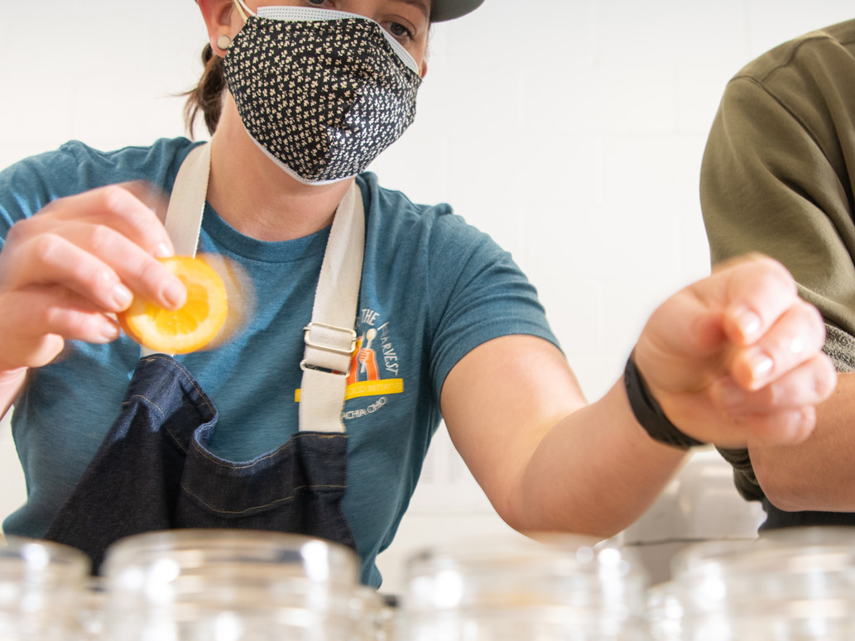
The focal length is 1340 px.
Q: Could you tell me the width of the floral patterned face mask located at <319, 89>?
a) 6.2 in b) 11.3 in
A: a) 6.2 in
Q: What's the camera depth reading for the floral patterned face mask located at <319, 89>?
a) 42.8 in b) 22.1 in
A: a) 42.8 in
